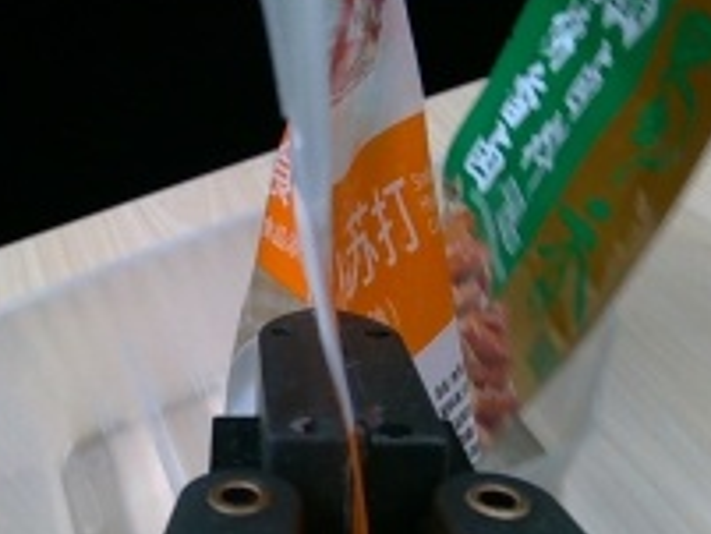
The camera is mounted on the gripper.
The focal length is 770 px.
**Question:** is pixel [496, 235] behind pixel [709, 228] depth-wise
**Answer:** No.

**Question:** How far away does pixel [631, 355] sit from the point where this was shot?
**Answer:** Approximately 39.4 centimetres.

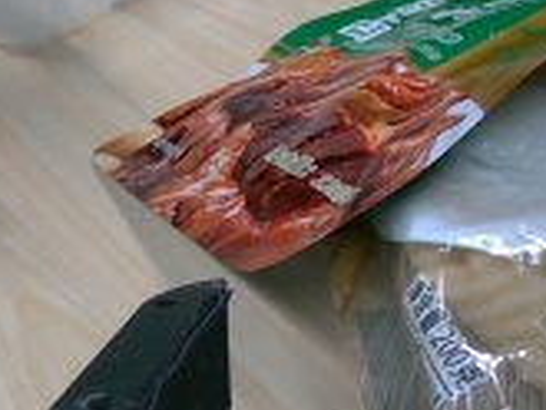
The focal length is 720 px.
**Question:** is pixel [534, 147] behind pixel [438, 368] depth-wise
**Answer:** Yes.

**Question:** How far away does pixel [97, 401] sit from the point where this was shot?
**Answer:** Approximately 7.0 centimetres.

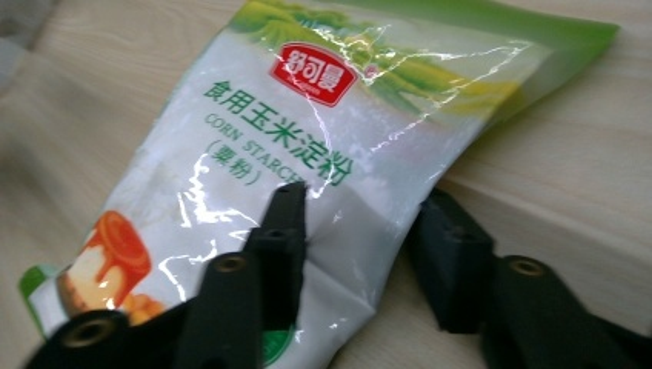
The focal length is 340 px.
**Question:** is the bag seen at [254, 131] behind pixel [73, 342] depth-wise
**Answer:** Yes.

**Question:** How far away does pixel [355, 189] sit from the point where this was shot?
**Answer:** Approximately 9.1 centimetres.

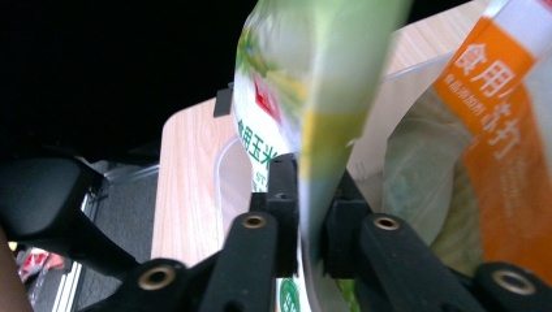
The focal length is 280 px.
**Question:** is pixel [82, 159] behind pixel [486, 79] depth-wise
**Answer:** Yes.

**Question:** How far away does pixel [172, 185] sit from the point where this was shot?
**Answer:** Approximately 30.6 centimetres.

